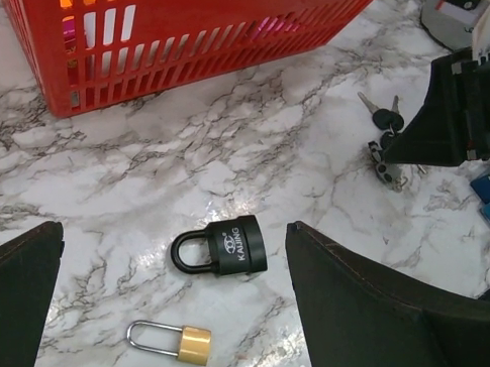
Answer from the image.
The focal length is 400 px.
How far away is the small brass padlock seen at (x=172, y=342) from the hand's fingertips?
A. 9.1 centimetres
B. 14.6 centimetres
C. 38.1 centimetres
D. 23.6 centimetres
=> D
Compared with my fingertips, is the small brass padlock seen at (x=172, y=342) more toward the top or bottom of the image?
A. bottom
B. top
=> A
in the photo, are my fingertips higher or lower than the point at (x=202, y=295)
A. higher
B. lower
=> A
